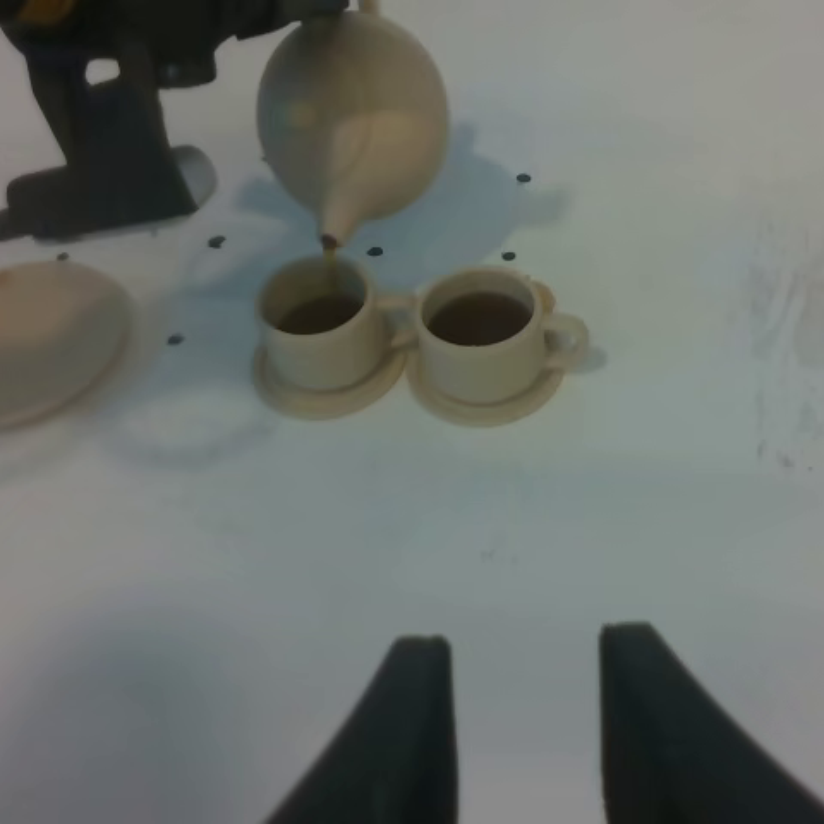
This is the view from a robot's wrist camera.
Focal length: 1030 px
the brown teapot at pixel (356, 112) depth (from camera):
39 cm
fingertip line-up move for the brown teapot at pixel (356, 112):
5 cm left, 3 cm up
